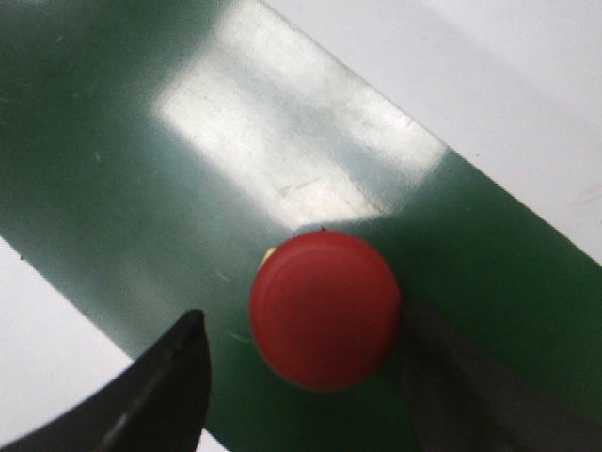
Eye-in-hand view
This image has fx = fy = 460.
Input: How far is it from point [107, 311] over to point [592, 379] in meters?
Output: ~0.19 metres
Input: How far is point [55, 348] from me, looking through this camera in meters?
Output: ~0.27 metres
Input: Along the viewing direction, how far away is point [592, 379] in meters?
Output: ~0.18 metres
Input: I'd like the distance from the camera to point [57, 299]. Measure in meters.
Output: ~0.27 metres
